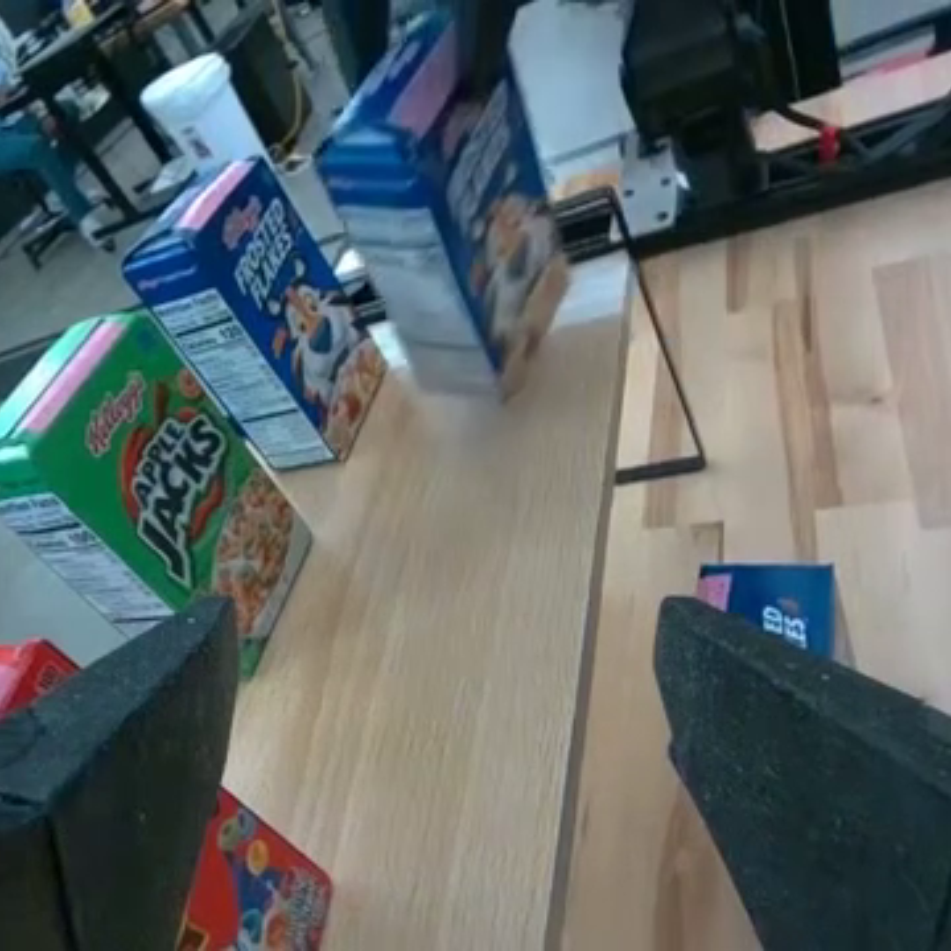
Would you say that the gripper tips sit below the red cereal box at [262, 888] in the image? No.
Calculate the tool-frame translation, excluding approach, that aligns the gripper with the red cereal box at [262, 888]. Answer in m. left by 0.038 and down by 0.115
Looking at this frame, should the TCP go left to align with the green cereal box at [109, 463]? Yes.
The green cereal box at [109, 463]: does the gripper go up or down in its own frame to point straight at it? down
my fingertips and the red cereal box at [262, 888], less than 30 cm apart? Yes.
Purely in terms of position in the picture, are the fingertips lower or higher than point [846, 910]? Higher.
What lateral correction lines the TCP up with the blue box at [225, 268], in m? left by 0.069
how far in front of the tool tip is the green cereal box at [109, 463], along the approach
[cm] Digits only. 16.4
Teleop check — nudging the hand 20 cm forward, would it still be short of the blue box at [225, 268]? Yes.
